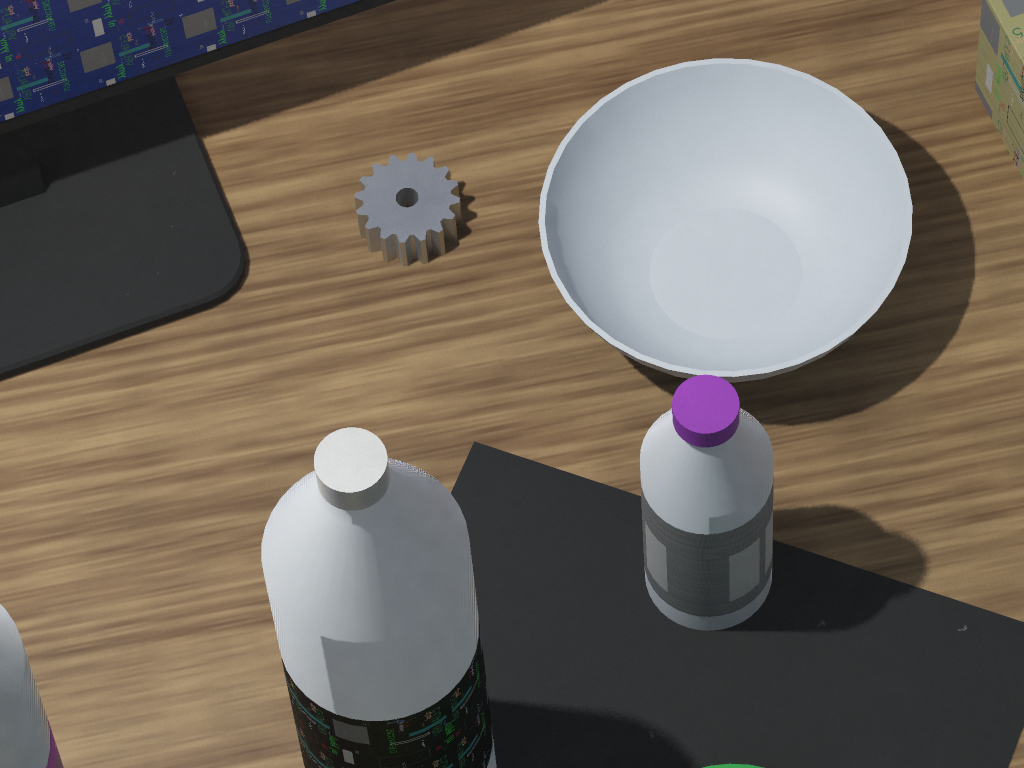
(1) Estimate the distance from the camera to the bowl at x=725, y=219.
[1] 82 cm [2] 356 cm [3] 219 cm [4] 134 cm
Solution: 3
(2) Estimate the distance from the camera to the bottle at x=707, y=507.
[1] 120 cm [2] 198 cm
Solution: 2
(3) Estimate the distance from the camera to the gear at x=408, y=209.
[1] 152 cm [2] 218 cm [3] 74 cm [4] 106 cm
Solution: 2
